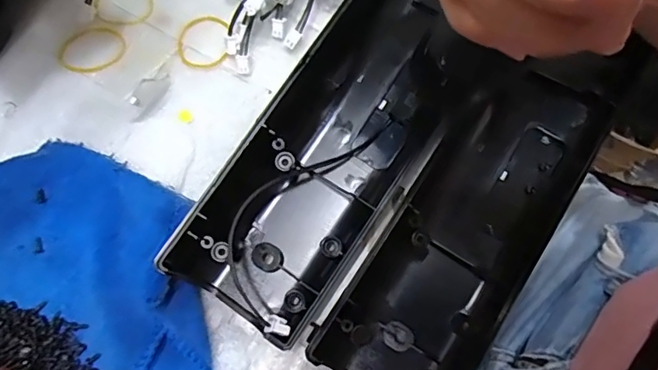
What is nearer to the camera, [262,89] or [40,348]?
[40,348]

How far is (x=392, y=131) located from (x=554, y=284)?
0.251 meters

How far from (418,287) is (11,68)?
0.779ft

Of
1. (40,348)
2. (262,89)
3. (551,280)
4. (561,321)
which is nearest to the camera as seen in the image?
(40,348)

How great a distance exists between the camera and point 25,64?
27.0 cm

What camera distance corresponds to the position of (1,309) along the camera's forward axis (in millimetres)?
235

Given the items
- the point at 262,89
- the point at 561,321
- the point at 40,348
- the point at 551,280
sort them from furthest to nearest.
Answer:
1. the point at 551,280
2. the point at 561,321
3. the point at 262,89
4. the point at 40,348

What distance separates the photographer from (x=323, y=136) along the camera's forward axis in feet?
0.837

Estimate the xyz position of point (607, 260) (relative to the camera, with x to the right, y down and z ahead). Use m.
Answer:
(0.209, 0.057, 0.386)

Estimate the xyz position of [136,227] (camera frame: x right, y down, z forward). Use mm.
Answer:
(-92, 20, 245)

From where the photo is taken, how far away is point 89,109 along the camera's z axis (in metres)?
0.261

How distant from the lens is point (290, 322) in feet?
0.754

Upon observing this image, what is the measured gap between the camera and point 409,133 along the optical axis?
257mm

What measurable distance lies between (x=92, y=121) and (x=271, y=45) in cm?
9.9

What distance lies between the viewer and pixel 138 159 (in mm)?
254

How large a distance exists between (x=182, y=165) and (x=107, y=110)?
0.048 m

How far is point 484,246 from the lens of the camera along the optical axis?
0.247 metres

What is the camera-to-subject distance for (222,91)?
270 millimetres

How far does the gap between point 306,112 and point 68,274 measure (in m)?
0.153

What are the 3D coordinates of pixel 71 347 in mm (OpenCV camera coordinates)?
(-117, 74, 234)

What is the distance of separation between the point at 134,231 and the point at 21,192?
0.054 m

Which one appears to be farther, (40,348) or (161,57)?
(161,57)

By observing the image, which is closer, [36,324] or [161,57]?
[36,324]
